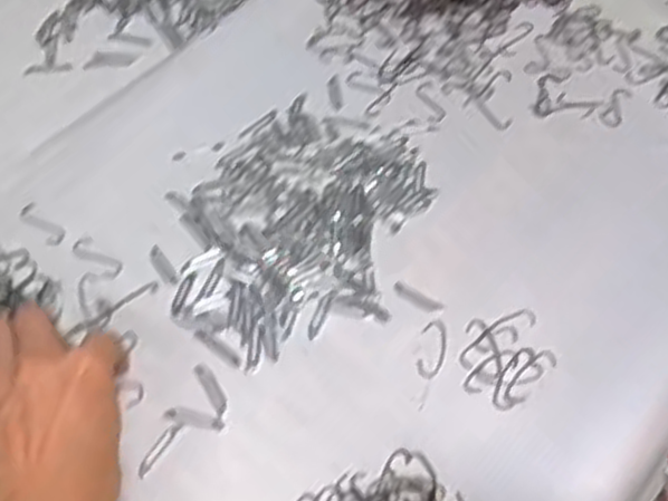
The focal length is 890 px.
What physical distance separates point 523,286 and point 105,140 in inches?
11.60

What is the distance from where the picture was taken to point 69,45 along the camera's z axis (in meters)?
0.665

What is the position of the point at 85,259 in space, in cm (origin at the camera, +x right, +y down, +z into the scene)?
(-15.3, 0.5, 54.8)

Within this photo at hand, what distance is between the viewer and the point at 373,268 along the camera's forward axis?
21.36 inches

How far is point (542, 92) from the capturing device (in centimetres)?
63.4

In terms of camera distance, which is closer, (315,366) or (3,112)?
(315,366)

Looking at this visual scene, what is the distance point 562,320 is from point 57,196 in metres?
0.327

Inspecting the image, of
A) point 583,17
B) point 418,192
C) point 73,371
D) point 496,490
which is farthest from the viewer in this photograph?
point 583,17

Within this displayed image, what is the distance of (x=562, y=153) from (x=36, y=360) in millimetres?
370

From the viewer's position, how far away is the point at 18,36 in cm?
66.6

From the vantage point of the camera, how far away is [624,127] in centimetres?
61.6

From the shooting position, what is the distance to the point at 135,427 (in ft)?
1.587

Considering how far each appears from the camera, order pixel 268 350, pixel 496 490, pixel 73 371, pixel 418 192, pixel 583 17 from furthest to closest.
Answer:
1. pixel 583 17
2. pixel 418 192
3. pixel 268 350
4. pixel 496 490
5. pixel 73 371

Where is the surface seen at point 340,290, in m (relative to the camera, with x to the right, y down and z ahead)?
(0.004, 0.024, 0.534)

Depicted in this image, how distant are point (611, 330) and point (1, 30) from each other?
0.489 m

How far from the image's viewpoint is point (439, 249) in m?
0.557

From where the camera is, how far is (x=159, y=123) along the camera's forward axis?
61.4 cm

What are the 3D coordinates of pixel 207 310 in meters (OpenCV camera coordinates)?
(-0.075, 0.036, 0.526)

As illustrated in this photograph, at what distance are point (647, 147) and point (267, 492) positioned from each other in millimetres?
350

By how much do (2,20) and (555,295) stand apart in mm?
458

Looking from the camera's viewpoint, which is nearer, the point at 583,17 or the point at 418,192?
the point at 418,192

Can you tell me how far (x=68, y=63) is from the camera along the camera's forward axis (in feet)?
2.140
